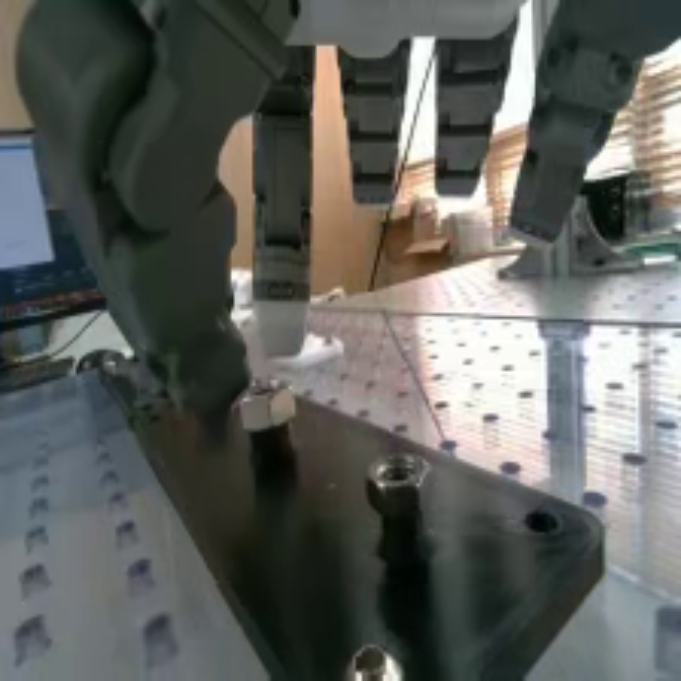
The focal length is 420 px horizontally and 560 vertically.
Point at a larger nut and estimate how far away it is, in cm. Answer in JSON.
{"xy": [396, 481], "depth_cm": 8.8}
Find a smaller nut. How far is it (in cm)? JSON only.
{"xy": [266, 405], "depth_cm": 13.7}
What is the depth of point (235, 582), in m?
0.093
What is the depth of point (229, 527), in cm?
11.2
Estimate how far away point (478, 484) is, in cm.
10.9
